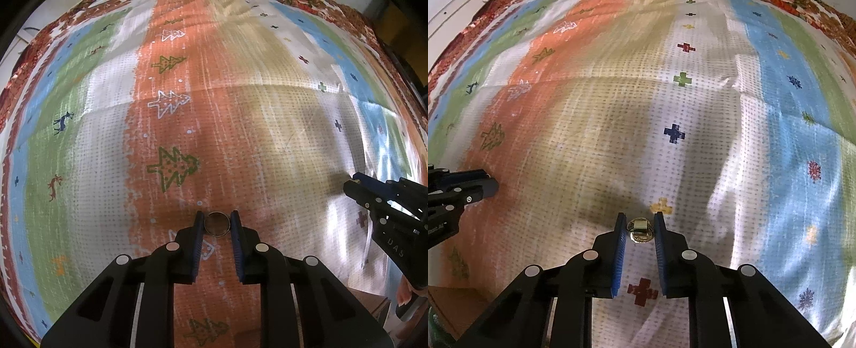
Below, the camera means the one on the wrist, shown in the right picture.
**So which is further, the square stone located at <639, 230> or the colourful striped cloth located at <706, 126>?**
The colourful striped cloth

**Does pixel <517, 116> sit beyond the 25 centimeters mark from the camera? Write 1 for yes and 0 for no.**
0

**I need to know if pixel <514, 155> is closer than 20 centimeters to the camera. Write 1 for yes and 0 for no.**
1

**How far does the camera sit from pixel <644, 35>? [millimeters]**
189 millimeters

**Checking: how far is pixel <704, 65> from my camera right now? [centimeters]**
16.1 centimeters

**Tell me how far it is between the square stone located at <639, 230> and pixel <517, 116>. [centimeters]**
17.0 centimeters

